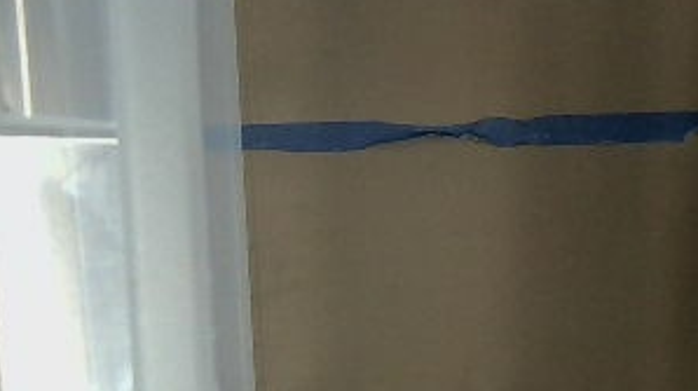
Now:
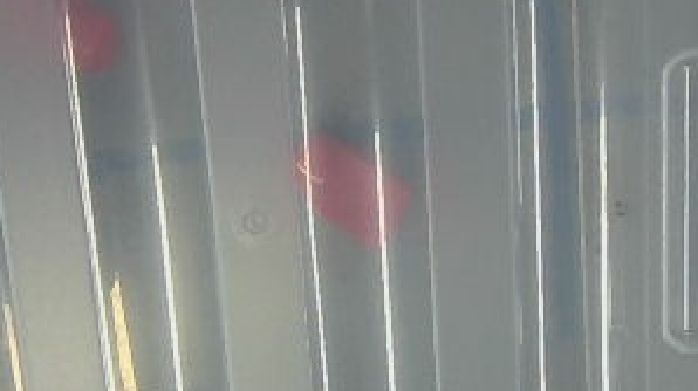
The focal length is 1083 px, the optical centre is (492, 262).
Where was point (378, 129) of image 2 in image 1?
out of view
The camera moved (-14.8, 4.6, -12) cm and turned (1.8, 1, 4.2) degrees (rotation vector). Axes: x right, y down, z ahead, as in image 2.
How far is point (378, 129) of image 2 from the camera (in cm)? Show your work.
Same point in image 1: out of view, so can't triangulate
Depth by eye: about 33.8 cm
